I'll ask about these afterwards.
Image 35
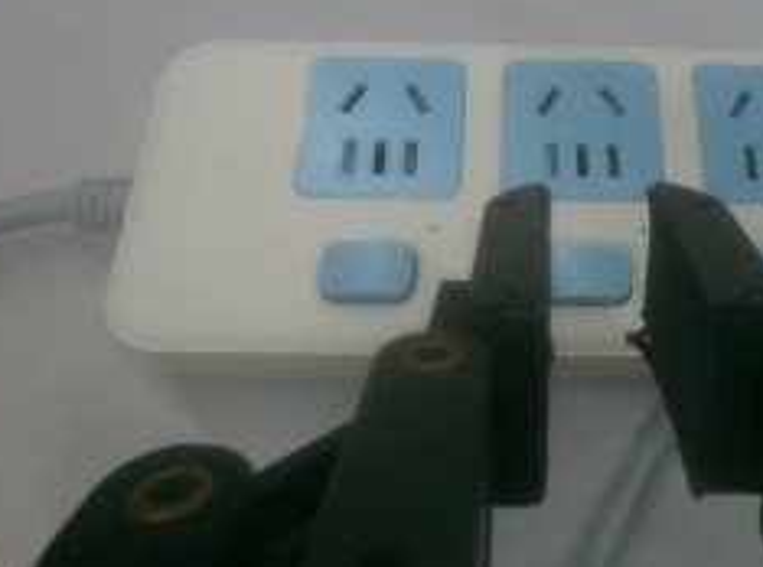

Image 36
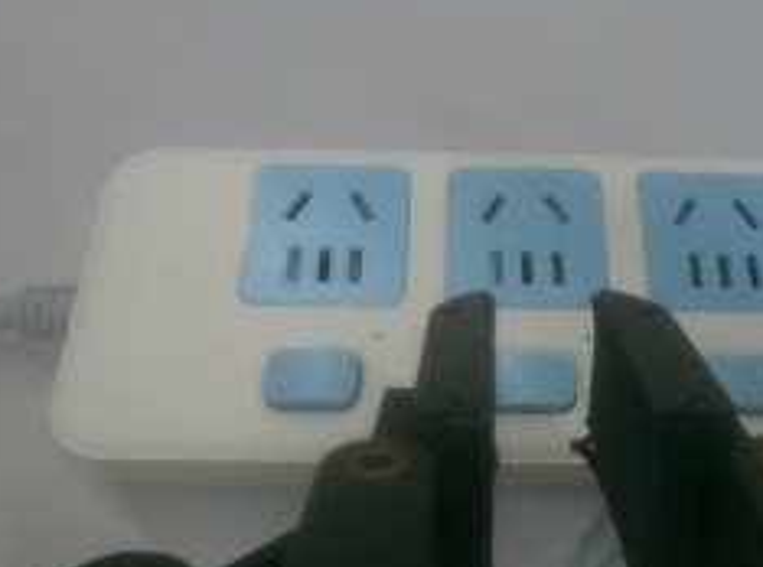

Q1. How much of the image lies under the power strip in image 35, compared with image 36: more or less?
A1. more

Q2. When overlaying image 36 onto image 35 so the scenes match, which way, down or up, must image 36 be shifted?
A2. up

